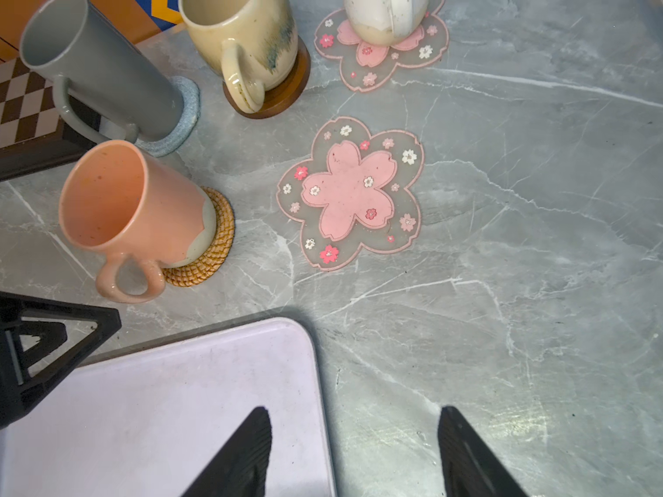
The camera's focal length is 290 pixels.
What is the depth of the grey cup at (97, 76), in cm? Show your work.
Physical size ≈ 9.7 cm
Opposite edges: (60, 114), (131, 43)
Size in the image = √((131 - 60)² + (114 - 43)²) = 100 px
Depth = focal length × physical size / size in the image = 290 × 9.7 / 100 = 28.1 cm
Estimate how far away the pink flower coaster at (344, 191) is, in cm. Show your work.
Physical size ≈ 14.8 cm
Opposite edges: (281, 209), (421, 169)
Size in the image = √((421 - 281)² + (209 - 169)²) = 146 px
Depth = focal length × physical size / size in the image = 290 × 14.8 / 146 = 29.4 cm
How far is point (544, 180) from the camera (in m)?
0.257
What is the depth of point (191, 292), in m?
0.317
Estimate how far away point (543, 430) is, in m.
0.219
